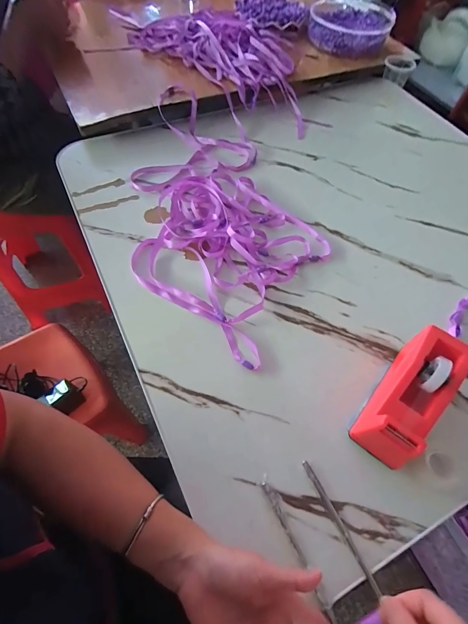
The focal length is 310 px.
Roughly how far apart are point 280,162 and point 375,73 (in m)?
0.40

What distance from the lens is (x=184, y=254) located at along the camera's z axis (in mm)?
483

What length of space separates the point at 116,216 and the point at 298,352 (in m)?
0.38

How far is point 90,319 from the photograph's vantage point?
4.085 ft

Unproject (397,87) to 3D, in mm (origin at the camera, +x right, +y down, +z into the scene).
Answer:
(372, -499, 738)

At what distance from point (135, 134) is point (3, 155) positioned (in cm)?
33.1

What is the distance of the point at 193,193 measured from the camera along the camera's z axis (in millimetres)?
545

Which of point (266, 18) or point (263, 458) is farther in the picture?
point (266, 18)

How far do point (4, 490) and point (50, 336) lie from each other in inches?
26.78

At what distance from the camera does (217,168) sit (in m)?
0.59

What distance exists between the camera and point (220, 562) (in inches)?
9.41

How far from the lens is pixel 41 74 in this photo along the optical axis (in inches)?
31.82

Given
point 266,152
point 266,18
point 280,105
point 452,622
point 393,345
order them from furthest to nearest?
point 266,18, point 280,105, point 266,152, point 393,345, point 452,622

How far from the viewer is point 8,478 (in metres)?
0.24

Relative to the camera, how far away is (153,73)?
2.654 feet

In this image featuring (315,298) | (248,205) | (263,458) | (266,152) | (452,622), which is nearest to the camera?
(452,622)

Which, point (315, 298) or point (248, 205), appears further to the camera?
point (248, 205)

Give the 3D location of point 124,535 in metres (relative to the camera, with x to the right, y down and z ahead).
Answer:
(-0.099, 0.206, 0.263)

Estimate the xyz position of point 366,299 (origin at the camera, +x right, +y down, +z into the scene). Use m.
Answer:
(0.192, -0.014, 0.443)

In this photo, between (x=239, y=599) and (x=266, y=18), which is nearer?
(x=239, y=599)

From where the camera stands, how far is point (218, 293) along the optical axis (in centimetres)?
44.5

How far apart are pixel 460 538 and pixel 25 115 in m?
1.11

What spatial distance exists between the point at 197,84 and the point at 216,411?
69.2cm
